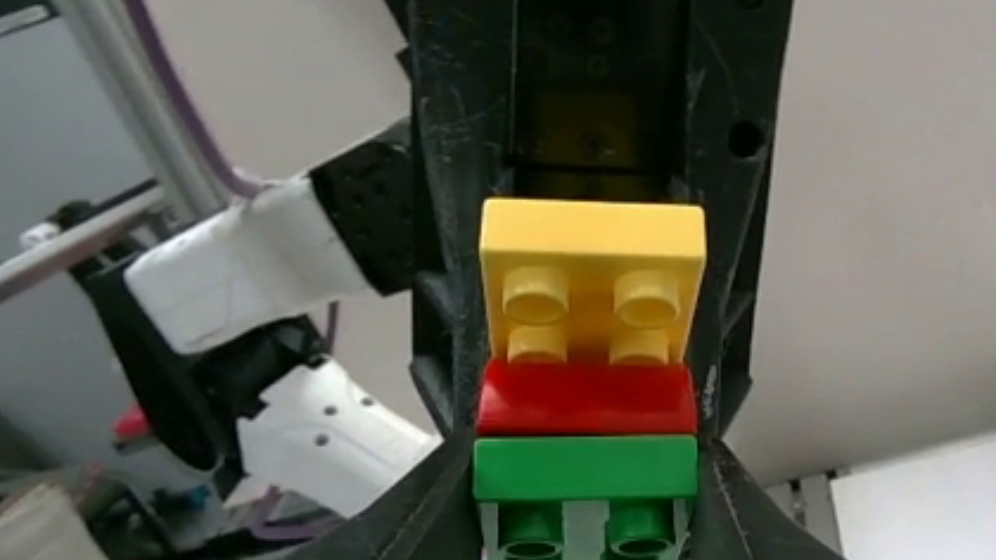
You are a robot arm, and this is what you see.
Find the distance between the green brick at (515,466) and the camera. Report lengths in inches. Answer in a sentence. -> Relative to the camera, the green brick at (515,466) sits at a depth of 5.2 in.
Figure out the length of the green brick at (515,466). Report lengths in inches. Answer in a sentence. -> The object referred to as the green brick at (515,466) is roughly 1.2 in long.
